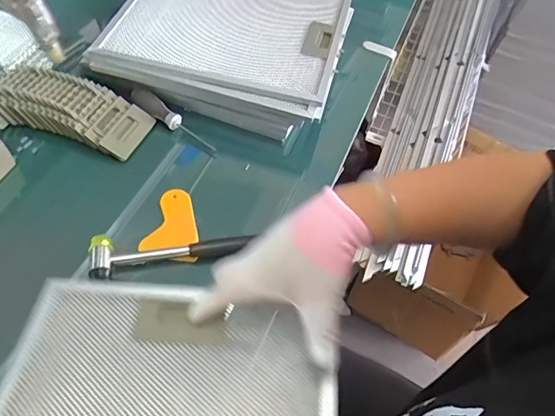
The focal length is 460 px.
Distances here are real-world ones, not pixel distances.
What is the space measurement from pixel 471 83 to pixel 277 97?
67.0 cm

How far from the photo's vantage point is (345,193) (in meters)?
0.404

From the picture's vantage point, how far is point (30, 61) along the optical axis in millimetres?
663

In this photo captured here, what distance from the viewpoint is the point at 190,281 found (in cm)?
54.1

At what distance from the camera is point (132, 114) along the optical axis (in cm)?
65.5

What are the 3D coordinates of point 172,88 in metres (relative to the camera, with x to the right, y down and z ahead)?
(-0.151, -0.171, 0.655)

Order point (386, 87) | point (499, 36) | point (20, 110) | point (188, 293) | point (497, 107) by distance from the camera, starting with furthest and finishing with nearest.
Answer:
point (497, 107), point (499, 36), point (386, 87), point (20, 110), point (188, 293)

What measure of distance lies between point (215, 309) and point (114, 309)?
10.1 centimetres

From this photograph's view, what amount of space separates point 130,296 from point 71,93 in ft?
1.132

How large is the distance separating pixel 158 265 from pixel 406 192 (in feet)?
0.981

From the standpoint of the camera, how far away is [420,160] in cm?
94.3

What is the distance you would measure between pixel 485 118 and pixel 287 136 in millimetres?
1231

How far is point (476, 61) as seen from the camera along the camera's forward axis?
107.0cm

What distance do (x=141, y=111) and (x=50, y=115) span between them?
11.9 cm

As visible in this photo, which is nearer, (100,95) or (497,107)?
(100,95)

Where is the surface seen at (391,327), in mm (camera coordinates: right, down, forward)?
(255, 268, 1028)

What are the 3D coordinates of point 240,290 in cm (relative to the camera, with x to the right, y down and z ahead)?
(-3.2, 7.3, 40.4)

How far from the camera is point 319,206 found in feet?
1.300

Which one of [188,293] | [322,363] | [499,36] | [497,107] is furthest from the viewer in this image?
[497,107]

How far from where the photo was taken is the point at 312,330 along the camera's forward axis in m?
0.380

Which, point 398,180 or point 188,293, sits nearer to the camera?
point 398,180

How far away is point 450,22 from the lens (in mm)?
1353
